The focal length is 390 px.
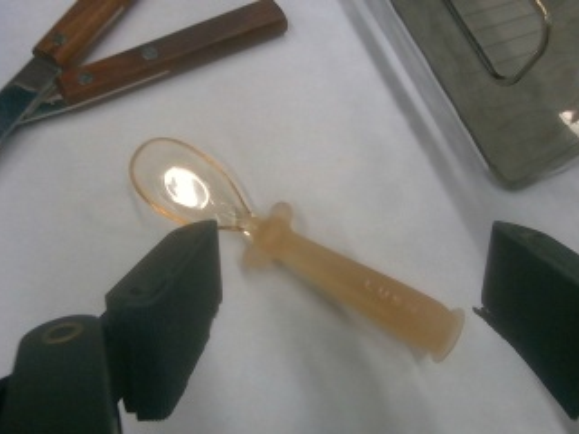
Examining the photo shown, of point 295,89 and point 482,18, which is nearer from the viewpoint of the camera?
point 482,18

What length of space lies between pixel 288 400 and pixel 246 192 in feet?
0.26

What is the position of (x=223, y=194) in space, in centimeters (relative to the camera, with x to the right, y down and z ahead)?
(-2.6, -0.9, 15.9)

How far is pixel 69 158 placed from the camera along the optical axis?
0.524 feet

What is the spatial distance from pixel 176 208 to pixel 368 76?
0.10 meters

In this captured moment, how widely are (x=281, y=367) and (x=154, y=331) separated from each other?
0.09 metres

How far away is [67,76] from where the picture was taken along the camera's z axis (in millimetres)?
159

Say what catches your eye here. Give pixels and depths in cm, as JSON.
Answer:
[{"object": "spoon", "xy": [295, 254], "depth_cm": 14.3}]

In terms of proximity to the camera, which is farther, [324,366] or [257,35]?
[257,35]

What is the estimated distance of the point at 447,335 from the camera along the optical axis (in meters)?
0.14

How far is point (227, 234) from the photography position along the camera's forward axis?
6.08 inches

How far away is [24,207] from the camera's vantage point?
15.3 centimetres

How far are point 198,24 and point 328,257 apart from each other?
0.11 metres

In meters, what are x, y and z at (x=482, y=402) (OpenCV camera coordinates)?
(0.072, 0.069, 0.141)

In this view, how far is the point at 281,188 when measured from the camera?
0.16 m

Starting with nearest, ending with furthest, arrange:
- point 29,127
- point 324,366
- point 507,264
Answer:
point 507,264
point 324,366
point 29,127

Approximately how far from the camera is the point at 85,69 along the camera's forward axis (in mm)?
160

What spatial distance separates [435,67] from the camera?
0.18 m
